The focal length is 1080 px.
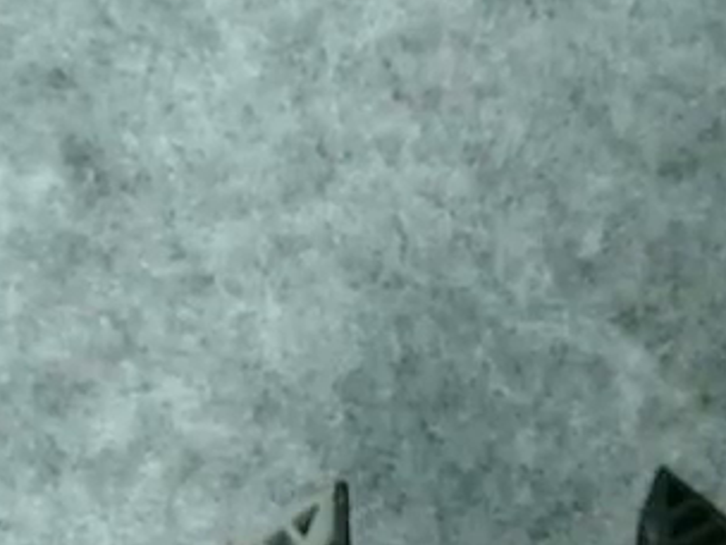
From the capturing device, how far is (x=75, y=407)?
0.129m

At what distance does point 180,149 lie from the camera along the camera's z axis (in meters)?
0.128

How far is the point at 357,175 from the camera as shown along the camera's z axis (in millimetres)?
129

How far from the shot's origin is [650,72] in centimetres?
12.9

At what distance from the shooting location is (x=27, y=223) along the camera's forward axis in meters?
0.127

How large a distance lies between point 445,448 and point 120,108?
0.178 feet

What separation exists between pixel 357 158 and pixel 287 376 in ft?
0.089

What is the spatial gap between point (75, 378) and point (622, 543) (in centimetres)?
7.0

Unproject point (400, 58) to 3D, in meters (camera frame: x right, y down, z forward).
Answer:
(0.004, -0.025, 0.128)

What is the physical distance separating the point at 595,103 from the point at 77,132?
60 millimetres

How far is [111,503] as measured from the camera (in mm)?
130

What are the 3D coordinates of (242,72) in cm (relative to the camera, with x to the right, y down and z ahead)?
(-1.3, -2.2, 12.7)

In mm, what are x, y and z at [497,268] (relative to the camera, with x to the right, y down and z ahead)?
(16, 0, 130)

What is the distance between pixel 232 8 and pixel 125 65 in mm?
14

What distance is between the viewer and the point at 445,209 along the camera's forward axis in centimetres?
12.9

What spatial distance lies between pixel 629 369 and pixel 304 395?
0.040 metres

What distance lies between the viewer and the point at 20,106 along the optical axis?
126 millimetres

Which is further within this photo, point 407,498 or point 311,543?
point 407,498

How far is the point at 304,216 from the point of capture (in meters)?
0.129
